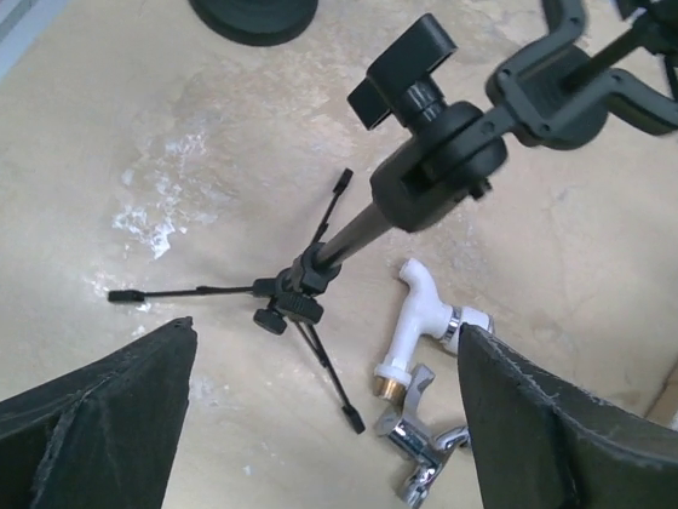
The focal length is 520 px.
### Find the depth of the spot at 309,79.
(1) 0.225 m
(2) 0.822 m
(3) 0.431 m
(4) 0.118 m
3

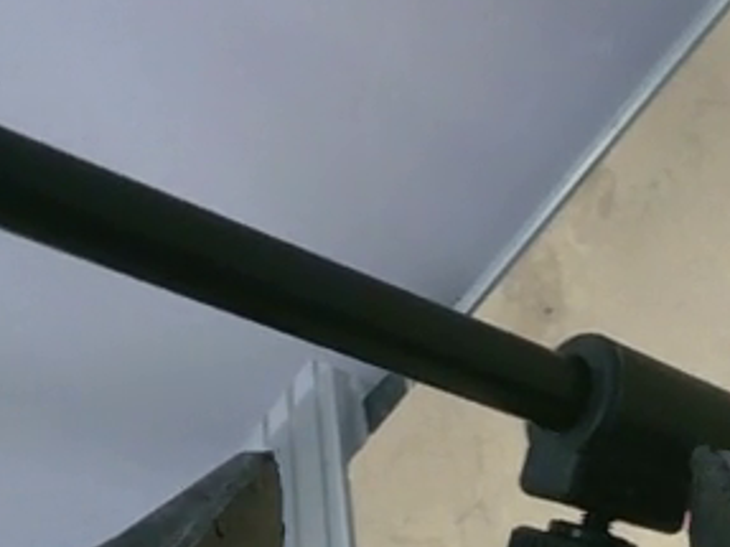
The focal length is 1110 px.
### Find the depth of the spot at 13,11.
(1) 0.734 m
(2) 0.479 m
2

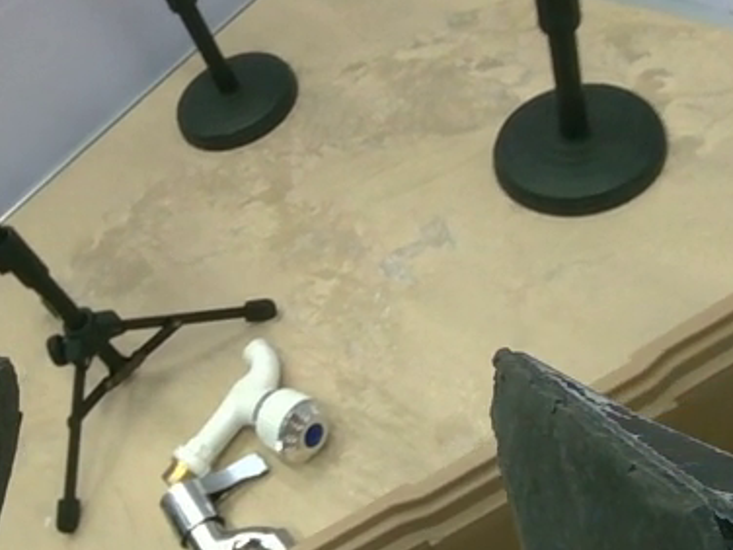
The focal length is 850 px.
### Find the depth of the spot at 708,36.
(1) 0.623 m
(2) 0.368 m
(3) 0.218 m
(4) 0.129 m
1

